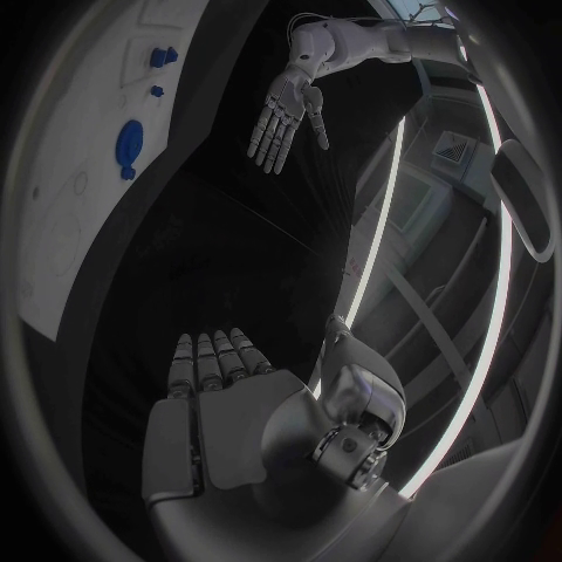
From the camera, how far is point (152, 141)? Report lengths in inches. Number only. 8.4
